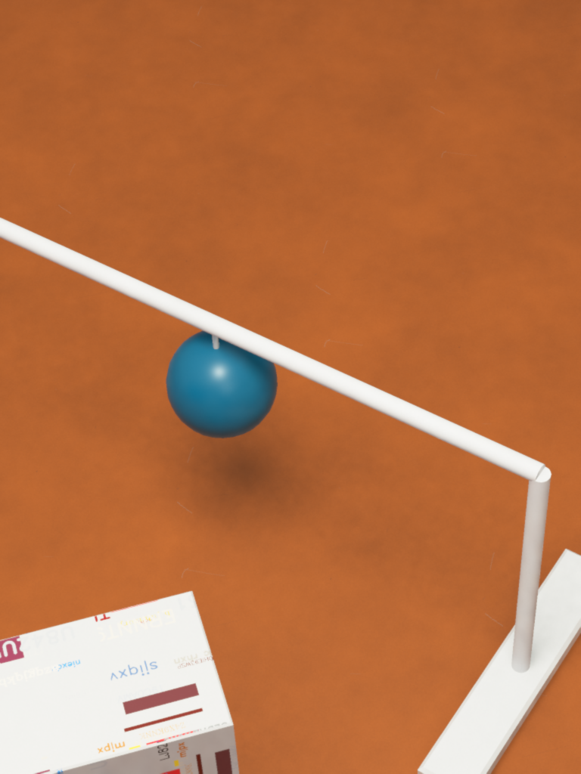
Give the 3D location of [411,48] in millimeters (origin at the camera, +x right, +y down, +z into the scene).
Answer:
(86, -241, 1309)

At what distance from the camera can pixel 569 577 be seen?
0.990 m

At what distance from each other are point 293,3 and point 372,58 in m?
0.087

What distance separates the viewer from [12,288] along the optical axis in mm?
1166

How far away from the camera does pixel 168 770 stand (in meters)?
0.695

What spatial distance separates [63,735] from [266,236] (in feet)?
1.831

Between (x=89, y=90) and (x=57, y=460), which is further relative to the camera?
(x=89, y=90)

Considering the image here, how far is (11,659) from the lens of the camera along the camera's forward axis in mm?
706

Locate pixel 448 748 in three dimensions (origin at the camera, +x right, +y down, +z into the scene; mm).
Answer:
(79, 182, 924)

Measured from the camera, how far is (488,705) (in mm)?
939

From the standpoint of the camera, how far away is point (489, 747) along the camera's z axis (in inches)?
36.35

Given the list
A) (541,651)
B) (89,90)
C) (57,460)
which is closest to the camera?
(541,651)

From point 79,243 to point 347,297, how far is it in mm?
181

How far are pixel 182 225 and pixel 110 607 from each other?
300mm

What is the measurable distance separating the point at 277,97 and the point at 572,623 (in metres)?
0.477

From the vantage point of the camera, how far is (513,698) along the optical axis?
3.089 feet

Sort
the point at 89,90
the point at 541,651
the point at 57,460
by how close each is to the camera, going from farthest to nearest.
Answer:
the point at 89,90
the point at 57,460
the point at 541,651

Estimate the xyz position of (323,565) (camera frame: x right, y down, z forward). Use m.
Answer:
(0.018, 0.098, 1.016)

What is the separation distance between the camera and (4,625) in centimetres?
99.7

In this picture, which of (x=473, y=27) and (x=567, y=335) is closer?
(x=567, y=335)

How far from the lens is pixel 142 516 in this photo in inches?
41.05

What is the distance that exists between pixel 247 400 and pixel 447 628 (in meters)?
0.177

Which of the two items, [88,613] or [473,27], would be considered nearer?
[88,613]
